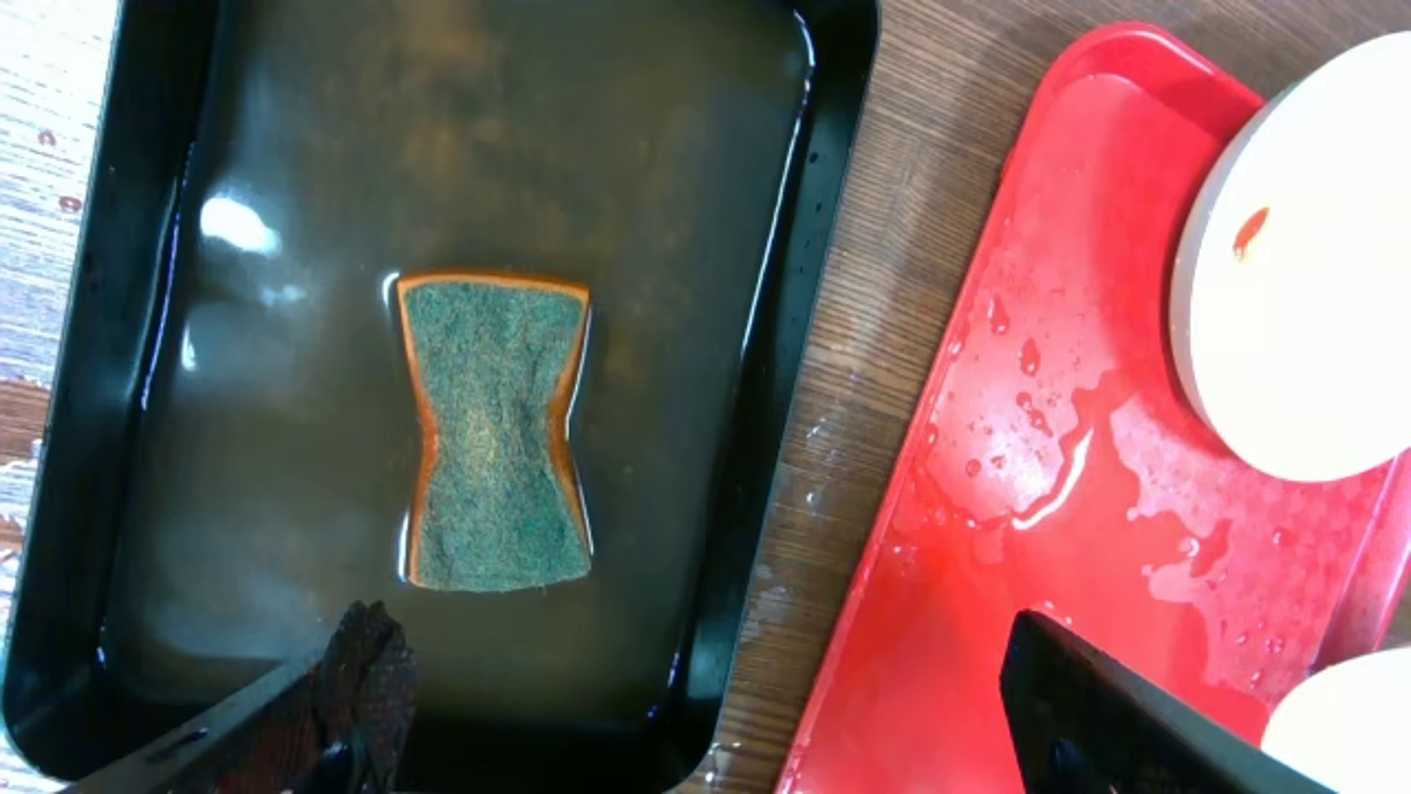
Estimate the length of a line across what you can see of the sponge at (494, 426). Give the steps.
Physical span: about 9.1 cm
Opposite edges: (493, 274), (496, 591)
Span in the image = sqrt((496 - 493)^2 + (591 - 274)^2) = 317 px
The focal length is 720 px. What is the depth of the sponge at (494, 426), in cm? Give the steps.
Distance from the camera = focal length * physical span / span in the image = 720 * 9.1 / 317 = 20.7 cm
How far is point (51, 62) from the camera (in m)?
0.189
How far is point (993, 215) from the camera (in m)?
0.272
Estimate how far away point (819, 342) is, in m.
0.263
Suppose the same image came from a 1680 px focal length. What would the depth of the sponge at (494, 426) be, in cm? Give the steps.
Distance from the camera = focal length * physical span / span in the image = 1680 * 9.1 / 317 = 48.2 cm
